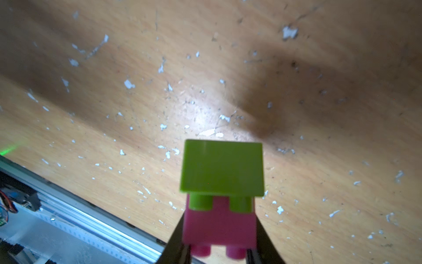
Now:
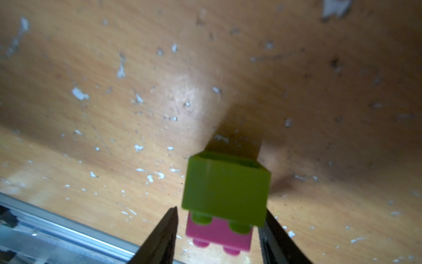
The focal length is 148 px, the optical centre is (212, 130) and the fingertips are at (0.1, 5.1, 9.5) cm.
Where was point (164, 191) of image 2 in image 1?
[177, 167]
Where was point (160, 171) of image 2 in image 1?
[176, 147]
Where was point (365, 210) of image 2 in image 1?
[334, 180]
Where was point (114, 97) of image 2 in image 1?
[153, 86]
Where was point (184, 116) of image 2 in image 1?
[199, 100]
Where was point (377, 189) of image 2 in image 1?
[339, 160]
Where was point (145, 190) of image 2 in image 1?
[162, 167]
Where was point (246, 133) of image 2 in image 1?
[241, 113]
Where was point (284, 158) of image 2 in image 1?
[268, 134]
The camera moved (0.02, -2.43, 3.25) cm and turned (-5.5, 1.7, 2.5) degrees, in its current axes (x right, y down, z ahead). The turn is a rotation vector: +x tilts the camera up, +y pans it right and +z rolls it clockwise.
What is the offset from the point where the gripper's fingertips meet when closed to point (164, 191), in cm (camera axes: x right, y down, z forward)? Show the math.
Same point in image 1: (177, 167)
Lens distortion: small
Without the rotation = (177, 167) rotated by (5.5, -1.7, -2.5) degrees = (174, 154)
Disparity in y = 154 - 191 = -37 px
Pixels from centre = 154 - 130 = 24 px
Depth = (focal length × move down - pixels from centre × move ahead) / disparity = (148 × (-2.43) - 24 × 3.25) / (-37) = (-359.64 - 78) / (-37) = -437.64 / (-37) = 11.8 cm
Right of the camera ≈ -3.8 cm
Down from the camera ≈ 4.5 cm
From the fingertips = (right, down, depth) - fingertips = (-3.8, 4.5, 11.8) - (0.1, 5.1, 9.5) = (-3.9, -0.6, 2.3) cm
Between the fingers? no
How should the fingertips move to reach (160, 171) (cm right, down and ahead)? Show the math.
Same point in image 1: (176, 147)
Lens distortion: small
Without the rotation = (176, 147) rotated by (5.5, -1.7, -2.5) degrees = (172, 134)
Disparity in y = 134 - 171 = -37 px
Pixels from centre = 134 - 130 = 4 px
Depth = (focal length × move down - pixels from centre × move ahead) / disparity = (148 × (-2.43) - 4 × 3.25) / (-37) = (-359.64 - 13) / (-37) = -372.64 / (-37) = 10.1 cm
Right of the camera ≈ -3.6 cm
Down from the camera ≈ 2.6 cm
From the fingertips = (right, down, depth) - fingertips = (-3.6, 2.6, 10.1) - (0.1, 5.1, 9.5) = (-3.7, -2.5, 0.6) cm
Between the fingers? no
